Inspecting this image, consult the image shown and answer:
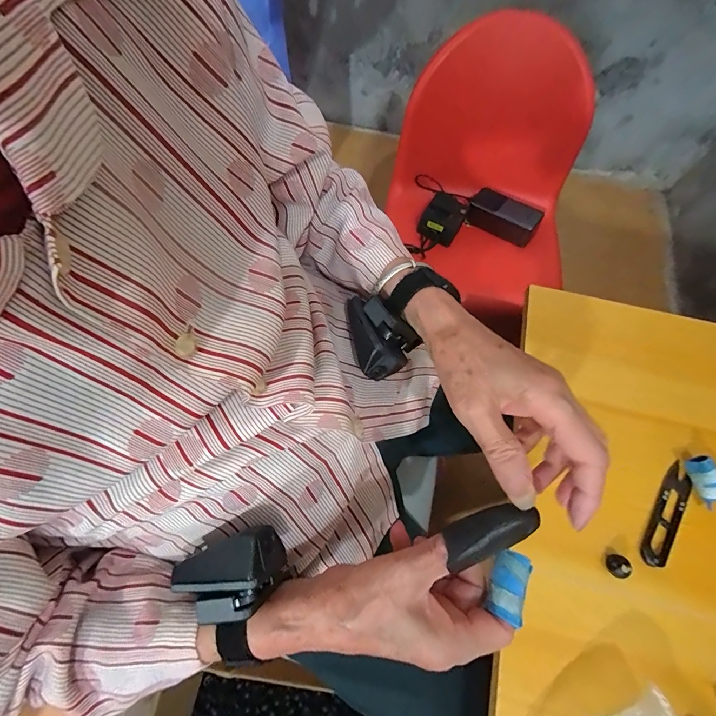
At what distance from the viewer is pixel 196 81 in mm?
175

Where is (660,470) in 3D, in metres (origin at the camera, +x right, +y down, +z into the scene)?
(0.288, 0.107, 0.347)

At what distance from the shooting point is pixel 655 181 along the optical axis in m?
1.162

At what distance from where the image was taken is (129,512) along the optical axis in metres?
0.213

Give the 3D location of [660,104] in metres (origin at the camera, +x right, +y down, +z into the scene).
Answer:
(0.791, -0.662, 0.951)

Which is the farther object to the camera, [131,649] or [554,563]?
[554,563]

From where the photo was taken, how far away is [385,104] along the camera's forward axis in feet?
3.815

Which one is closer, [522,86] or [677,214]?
[522,86]

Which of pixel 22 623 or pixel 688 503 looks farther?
pixel 688 503

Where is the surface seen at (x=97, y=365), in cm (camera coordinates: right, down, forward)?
(-11.5, 0.3, 16.1)

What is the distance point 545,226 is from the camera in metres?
0.682

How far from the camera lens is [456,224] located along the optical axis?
0.671m

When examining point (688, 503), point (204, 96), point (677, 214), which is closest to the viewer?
point (204, 96)

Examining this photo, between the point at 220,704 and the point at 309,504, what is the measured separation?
570 mm

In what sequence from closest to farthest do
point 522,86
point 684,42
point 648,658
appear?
point 648,658
point 522,86
point 684,42

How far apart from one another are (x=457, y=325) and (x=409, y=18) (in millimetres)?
1119

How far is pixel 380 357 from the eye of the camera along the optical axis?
0.835 feet

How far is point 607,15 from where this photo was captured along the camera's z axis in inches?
34.07

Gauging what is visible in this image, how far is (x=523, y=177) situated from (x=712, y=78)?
0.643 m

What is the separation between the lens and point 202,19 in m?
0.160

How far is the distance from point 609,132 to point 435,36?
1.918 ft

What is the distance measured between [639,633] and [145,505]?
0.383 metres

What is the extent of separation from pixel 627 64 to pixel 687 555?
1.176 metres
